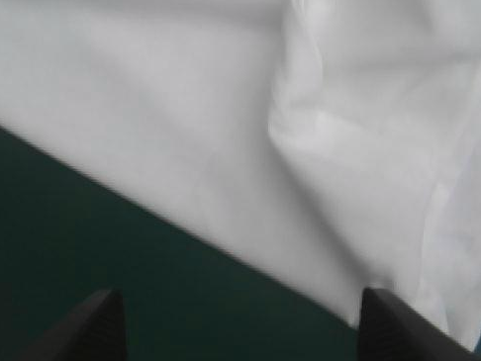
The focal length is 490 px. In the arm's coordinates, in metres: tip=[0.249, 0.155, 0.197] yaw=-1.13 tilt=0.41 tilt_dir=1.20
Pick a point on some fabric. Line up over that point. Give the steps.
Fabric: pixel (344, 132)
Where the gripper would land: (303, 250)
Error right in the image ≈ 0.017 m
Error up in the image ≈ 0.056 m
Image right, in the arm's axes = (cos(yaw), sin(yaw)) = (cos(-1.13), sin(-1.13)) = (0.427, -0.904)
Image up, in the arm's axes = (-sin(yaw), cos(yaw)) = (0.904, 0.427)
Move = error right × image right + error up × image up = 0.017 × (0.427, -0.904) + 0.056 × (0.904, 0.427) = (0.058, 0.009) m
Target = tip + move = (0.249, 0.155) + (0.058, 0.009) = (0.307, 0.164) m
Length of the move = √(0.058² + 0.009²) = 0.059 m
Lined up already (within 0.02 m)? 0.059 ≥ 0.02, so no
